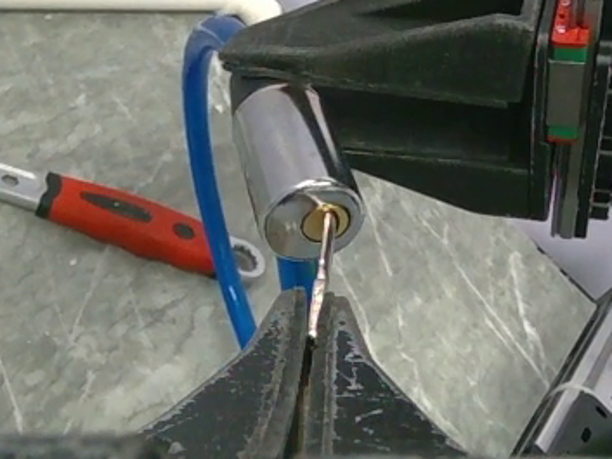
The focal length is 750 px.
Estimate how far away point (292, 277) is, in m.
0.213
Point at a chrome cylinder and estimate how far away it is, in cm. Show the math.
Position in the image: (299, 172)
Edge pixels: (249, 185), (340, 155)
Apparent span = sqrt((340 - 249)^2 + (185 - 155)^2) = 96 px
Real span ≈ 2.2 cm
Distance = focal length * real span / apparent span = 750 * 2.2 / 96 = 17.2 cm
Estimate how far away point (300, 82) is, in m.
0.188
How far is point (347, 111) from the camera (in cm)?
20.1
